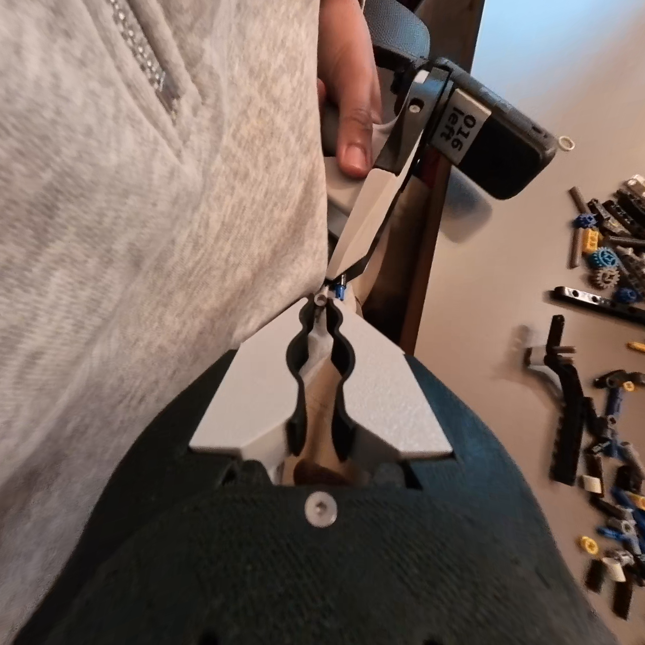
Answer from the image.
Operator: Estimate the distance between the camera and pixel (276, 399).
Robot: 7.6 centimeters
Operator: Determine the distance from pixel (640, 581) to the grey sleeve seen at (320, 298).
Robot: 24.3 centimeters
Operator: Which is the more faraway one, the grey sleeve seen at (320, 298) or pixel (598, 8)?
Robot: Pixel (598, 8)
Operator: Measured from the camera, is pixel (229, 213) farther than pixel (608, 530)?
Robot: Nope
Operator: Between pixel (208, 446) and pixel (639, 1), which is further from where the shot was taken?
Robot: Pixel (639, 1)
Operator: how far away is pixel (640, 581) from the camera in this shot
Robot: 15.5 centimeters
